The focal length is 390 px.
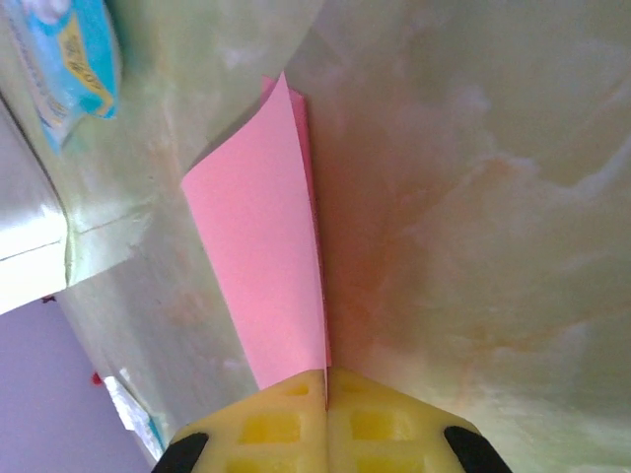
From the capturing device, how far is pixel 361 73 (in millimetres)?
78

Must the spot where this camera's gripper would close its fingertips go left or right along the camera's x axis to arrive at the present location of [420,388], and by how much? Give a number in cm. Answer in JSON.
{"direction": "right", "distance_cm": 2.6}

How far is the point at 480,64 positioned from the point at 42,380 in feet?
2.59

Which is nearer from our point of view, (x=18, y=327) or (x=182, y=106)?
(x=182, y=106)

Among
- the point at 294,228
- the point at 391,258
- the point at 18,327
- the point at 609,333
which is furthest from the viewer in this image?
the point at 18,327

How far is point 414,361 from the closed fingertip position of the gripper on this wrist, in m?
0.03

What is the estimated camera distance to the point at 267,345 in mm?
152

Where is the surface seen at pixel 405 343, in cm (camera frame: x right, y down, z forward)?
(2.3, 2.8, 9.9)

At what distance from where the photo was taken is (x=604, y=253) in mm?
61

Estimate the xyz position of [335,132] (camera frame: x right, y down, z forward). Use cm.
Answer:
(0.4, -2.4, 8.9)

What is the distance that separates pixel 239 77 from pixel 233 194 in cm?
3.8

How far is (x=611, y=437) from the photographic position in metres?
0.07

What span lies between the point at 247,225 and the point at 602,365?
3.92 inches

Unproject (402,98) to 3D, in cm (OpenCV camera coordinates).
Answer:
(1.6, -2.7, 7.4)

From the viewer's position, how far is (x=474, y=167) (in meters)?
0.07

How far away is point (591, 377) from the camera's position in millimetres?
70

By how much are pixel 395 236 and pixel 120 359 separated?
1.355ft

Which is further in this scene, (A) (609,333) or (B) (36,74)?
(B) (36,74)

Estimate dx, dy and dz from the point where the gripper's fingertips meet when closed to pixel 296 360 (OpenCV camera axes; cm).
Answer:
(-1.0, 0.8, 4.6)

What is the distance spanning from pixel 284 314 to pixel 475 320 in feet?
0.23

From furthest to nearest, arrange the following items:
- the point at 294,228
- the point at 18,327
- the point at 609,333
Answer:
the point at 18,327, the point at 294,228, the point at 609,333

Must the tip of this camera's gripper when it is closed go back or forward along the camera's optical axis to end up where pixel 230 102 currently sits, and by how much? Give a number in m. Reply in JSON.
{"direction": "forward", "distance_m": 0.019}

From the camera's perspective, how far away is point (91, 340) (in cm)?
50.5

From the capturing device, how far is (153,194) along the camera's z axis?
176 millimetres

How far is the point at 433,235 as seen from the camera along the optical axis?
0.267ft

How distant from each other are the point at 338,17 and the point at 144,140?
114mm

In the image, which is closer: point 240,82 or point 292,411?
point 292,411
